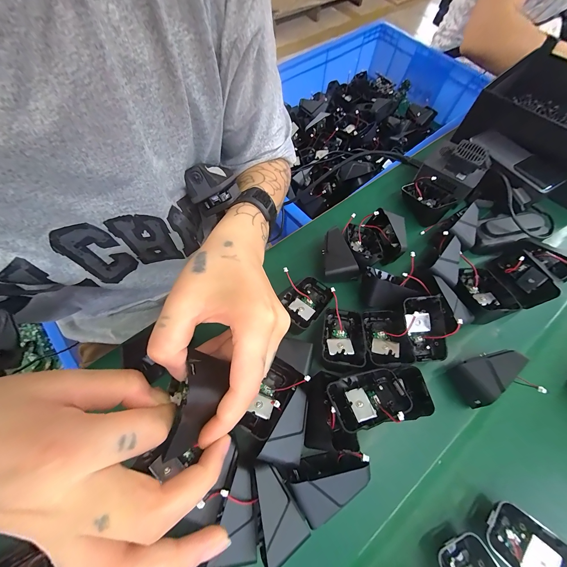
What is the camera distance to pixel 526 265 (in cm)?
30.7

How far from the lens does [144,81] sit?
152mm

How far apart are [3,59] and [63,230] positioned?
0.113 meters

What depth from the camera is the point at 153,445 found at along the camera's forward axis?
0.132 m

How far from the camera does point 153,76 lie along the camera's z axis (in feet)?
0.507

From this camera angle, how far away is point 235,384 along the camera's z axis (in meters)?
0.143

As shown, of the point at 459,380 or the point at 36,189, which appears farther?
the point at 459,380

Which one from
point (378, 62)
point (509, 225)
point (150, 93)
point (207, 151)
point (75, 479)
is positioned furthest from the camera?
point (378, 62)

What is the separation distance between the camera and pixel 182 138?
190mm

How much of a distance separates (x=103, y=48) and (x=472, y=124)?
0.494 metres

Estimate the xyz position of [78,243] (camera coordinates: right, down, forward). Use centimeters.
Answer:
(-17.1, -3.4, 20.7)

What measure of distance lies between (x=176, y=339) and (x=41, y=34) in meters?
0.158

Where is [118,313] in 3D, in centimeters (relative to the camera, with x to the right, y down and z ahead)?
(-23.9, 4.3, 36.0)

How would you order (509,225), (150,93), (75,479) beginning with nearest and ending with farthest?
(75,479) → (150,93) → (509,225)

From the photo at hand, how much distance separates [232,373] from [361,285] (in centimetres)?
20.9

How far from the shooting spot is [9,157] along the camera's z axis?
0.438 ft

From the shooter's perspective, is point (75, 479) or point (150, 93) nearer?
point (75, 479)

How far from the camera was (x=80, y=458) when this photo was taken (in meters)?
0.107

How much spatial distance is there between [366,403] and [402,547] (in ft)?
0.433

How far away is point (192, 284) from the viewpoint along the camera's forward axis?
0.158 metres

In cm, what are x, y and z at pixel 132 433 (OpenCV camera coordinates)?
(-7.5, 7.5, 12.4)

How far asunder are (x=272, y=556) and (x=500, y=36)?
0.878 m

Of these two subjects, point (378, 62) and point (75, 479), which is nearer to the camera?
point (75, 479)
